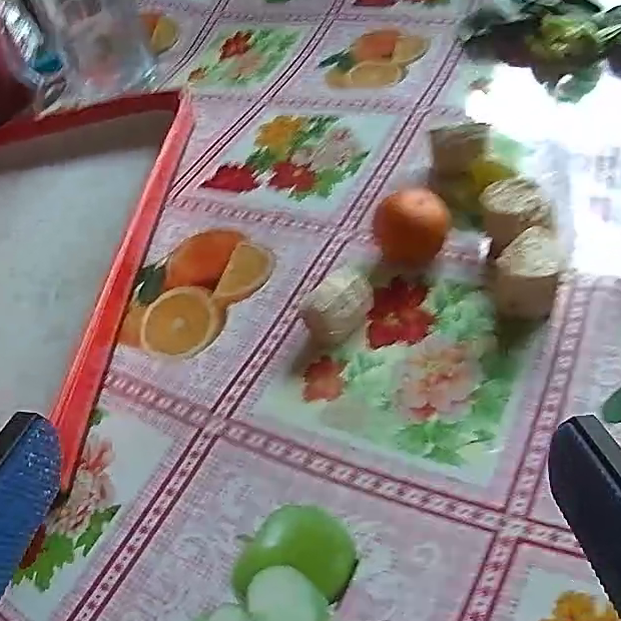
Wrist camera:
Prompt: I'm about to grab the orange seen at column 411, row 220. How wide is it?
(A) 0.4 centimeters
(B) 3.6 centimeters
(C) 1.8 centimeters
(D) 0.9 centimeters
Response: B

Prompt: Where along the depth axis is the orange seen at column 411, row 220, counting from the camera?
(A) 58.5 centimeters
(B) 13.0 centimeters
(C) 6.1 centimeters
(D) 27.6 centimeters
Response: D

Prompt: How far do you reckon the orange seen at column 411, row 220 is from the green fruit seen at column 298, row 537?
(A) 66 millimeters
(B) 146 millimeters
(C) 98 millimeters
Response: B

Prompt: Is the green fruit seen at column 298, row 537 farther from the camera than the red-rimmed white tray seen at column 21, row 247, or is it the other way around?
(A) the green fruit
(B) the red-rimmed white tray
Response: B

